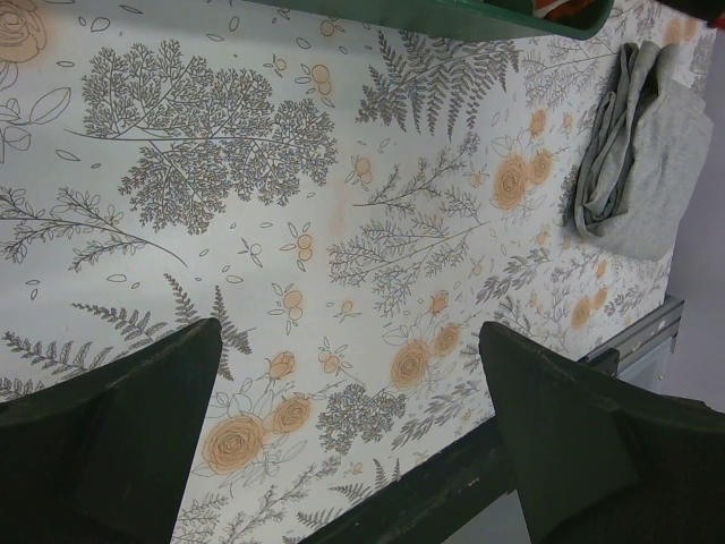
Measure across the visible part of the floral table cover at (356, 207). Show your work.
True size ≈ 34.8 cm
Edges: (356, 23), (356, 502)
Apparent size = 502 − 23 = 479 px
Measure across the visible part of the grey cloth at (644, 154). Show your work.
True size ≈ 18.6 cm
Edges: (613, 250), (678, 55)
Apparent size = √((678 − 613)² + (250 − 55)²) = 206 px
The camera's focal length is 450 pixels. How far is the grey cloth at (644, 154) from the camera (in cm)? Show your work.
Distance from the camera = focal length × true size / apparent size = 450 × 18.6 / 206 = 40.6 cm
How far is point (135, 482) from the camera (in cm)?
9.3
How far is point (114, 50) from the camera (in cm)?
19.1
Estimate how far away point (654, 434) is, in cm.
6.3
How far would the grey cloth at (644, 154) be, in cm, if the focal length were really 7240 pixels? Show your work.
Distance from the camera = focal length × true size / apparent size = 7240 × 18.6 / 206 = 653.7 cm
